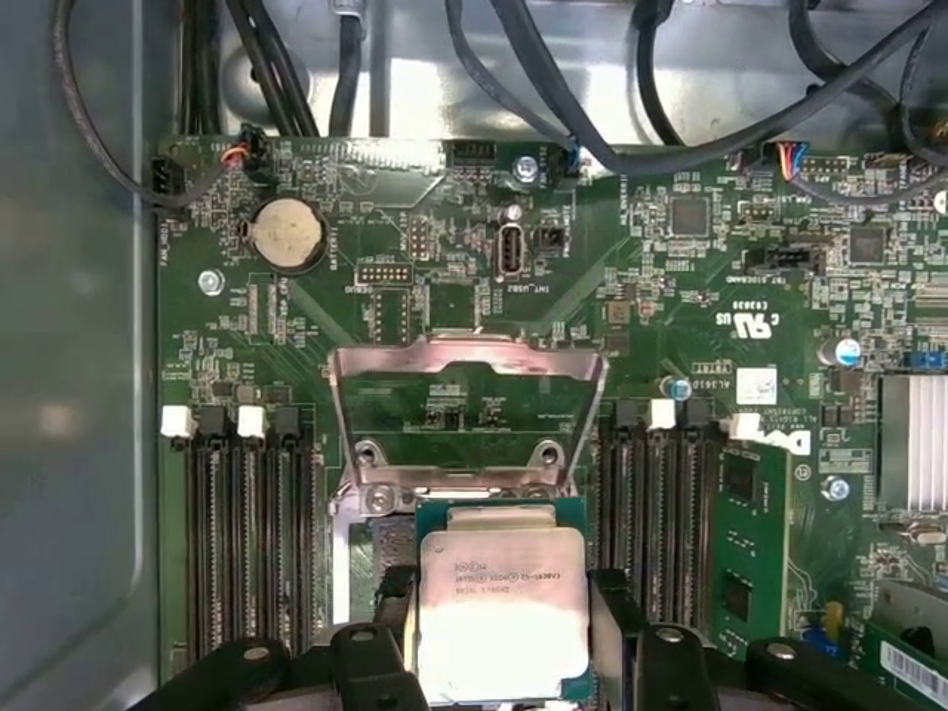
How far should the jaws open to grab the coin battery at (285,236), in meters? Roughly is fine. Maybe 0.02 meters.
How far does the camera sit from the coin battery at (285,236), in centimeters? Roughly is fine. It's 17 centimeters away.
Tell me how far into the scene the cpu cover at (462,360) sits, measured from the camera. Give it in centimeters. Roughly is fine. 18 centimeters, roughly.
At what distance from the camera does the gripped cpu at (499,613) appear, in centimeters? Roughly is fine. Roughly 15 centimeters.
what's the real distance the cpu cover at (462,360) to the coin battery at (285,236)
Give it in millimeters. Estimated: 64 millimeters.
